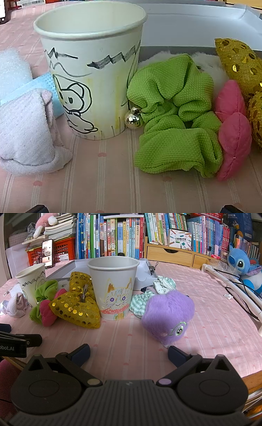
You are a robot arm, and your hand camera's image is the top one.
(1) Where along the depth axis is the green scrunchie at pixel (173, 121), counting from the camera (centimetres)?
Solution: 16.4 centimetres.
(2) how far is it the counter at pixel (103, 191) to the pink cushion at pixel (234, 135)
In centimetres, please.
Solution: ~8.8 centimetres
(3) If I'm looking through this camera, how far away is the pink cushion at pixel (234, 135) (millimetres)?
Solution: That's 143 millimetres.
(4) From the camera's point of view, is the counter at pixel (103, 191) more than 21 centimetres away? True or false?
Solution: false
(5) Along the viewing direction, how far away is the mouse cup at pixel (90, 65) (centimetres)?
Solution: About 15.4 centimetres.
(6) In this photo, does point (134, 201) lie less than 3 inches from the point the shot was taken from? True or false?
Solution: false
